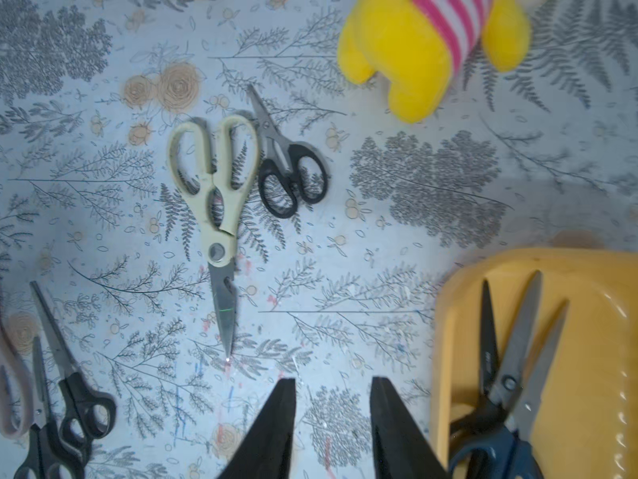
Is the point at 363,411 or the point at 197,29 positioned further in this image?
the point at 197,29

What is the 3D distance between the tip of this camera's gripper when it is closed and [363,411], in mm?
151

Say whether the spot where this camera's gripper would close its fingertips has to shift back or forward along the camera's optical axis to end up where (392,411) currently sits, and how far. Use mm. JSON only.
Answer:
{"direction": "back", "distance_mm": 20}

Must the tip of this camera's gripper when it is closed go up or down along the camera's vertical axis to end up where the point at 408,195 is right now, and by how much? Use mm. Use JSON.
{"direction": "up", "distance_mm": 85}

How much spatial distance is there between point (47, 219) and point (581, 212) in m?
0.471

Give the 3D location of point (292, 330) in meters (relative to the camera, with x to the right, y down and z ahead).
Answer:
(-0.022, 0.073, 0.231)

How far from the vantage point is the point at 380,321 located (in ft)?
0.720

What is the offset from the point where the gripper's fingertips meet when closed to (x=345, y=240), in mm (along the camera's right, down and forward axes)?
(17, -49, 132)

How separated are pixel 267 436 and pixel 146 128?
0.280 metres

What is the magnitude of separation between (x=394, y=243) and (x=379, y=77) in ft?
0.434

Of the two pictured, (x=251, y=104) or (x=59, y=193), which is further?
(x=59, y=193)

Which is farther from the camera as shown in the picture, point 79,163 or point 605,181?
point 79,163

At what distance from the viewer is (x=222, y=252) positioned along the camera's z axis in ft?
0.778

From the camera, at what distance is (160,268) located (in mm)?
252

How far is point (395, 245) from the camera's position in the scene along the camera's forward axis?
0.721 ft

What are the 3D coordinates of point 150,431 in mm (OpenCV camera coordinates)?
(-150, 160, 248)

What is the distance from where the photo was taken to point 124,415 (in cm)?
25.3

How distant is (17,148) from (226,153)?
0.221 meters

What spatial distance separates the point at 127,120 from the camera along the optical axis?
0.262 m

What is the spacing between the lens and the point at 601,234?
196mm

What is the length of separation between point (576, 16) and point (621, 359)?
24.9cm

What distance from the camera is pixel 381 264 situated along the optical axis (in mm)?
221

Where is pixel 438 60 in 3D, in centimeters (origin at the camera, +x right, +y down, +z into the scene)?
(7.4, -10.3, 16.1)

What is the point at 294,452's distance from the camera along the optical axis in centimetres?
22.7

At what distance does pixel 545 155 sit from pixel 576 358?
147 millimetres
